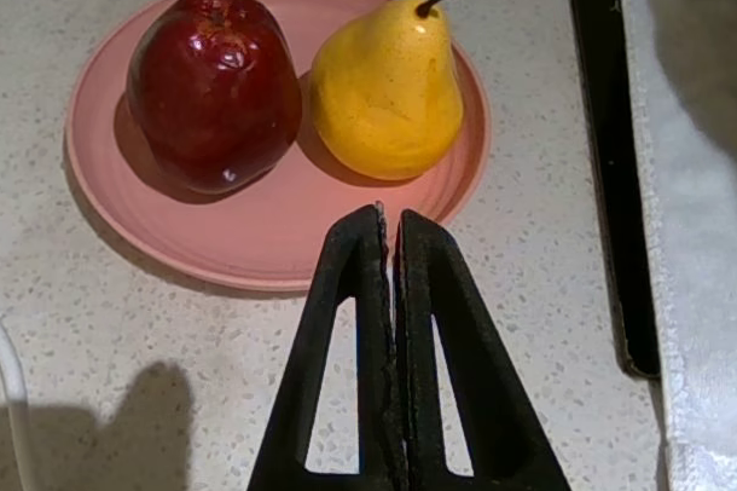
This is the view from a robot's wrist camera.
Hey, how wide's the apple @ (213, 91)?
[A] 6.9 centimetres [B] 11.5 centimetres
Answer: A
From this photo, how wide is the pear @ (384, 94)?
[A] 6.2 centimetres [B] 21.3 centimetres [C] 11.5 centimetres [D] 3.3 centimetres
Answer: A
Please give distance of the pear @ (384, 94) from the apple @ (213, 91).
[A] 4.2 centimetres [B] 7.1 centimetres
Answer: B
